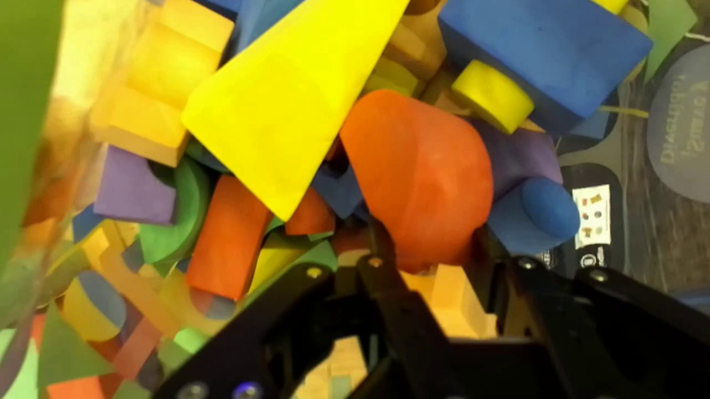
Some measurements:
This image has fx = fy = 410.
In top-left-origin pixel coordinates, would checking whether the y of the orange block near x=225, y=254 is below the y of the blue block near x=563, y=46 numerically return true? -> no
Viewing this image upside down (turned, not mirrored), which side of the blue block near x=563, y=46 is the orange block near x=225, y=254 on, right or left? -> right
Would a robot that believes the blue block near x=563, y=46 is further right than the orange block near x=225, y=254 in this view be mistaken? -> no
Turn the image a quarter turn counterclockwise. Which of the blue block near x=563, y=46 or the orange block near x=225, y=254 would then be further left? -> the blue block
